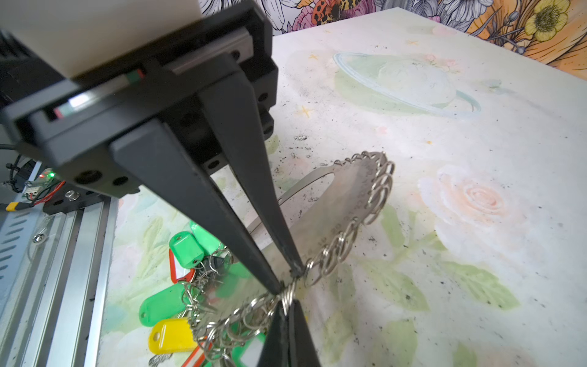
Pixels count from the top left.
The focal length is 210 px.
How far should the jaws open to grab the green tag at [164, 305]? Use a full sentence.
=> Side to side, the width of the green tag at [164, 305] is about 2.3 cm.
Depth estimate for the green tag at [164, 305], please. Use a full sentence.
=> The depth of the green tag at [164, 305] is 17.0 cm.
